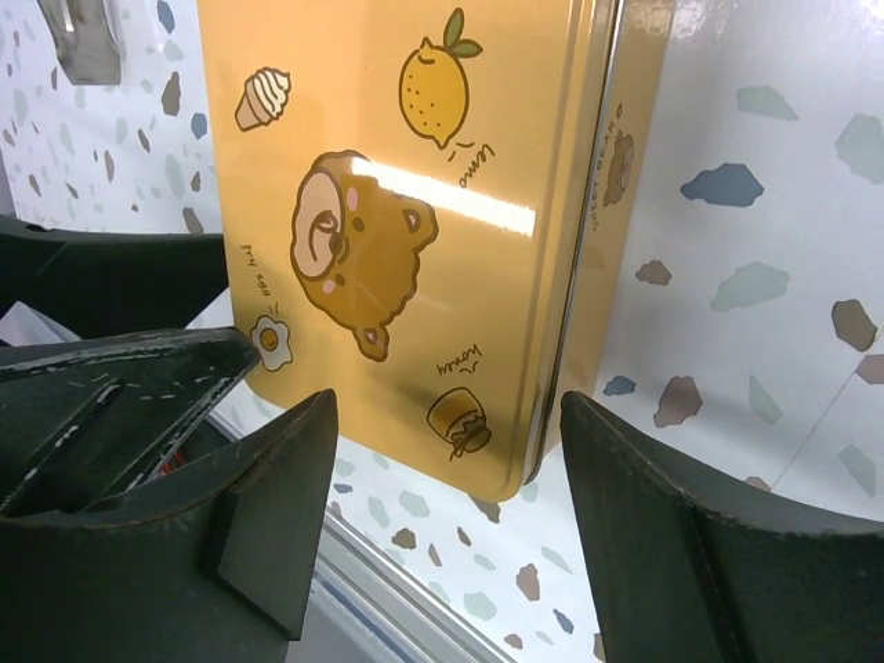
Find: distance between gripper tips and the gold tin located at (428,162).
That's about 2.5 inches.
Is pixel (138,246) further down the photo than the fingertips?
No.
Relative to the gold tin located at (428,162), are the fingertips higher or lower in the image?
In the image, the fingertips appear lower than the gold tin located at (428,162).
